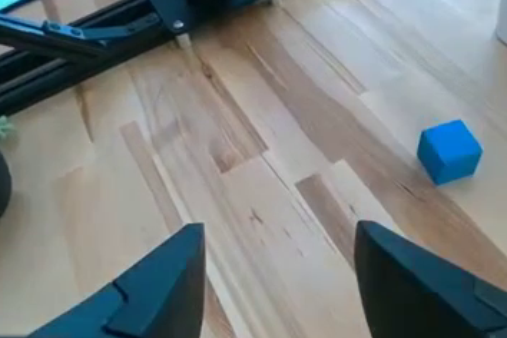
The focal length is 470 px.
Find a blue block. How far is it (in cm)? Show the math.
Pixel: (450, 151)
Edges: (421, 161), (478, 142)
Size in pixels = √((478 − 421)² + (161 − 142)²) = 60 px
Actual size ≈ 3.9 cm
Depth = focal length × actual size ÷ size in pixels = 470 × 3.9 ÷ 60 = 30.6 cm
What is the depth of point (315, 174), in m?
0.359
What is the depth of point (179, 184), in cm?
37.8
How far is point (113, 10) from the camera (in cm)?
50.6
